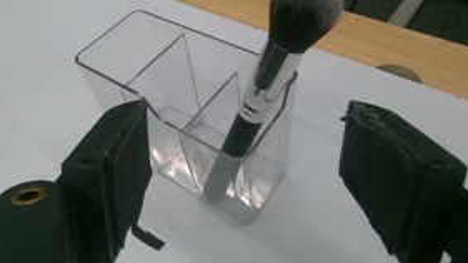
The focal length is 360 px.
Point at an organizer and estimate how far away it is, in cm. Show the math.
Position in the image: (155, 62)
Edges: (84, 49), (287, 157)
Apparent size = √((287 - 84)² + (157 - 49)²) = 230 px
True size ≈ 15.1 cm
Distance from the camera = focal length × true size / apparent size = 360 × 15.1 / 230 = 23.6 cm
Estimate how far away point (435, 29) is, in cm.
137.2
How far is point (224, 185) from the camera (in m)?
0.22
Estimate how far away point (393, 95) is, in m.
0.31
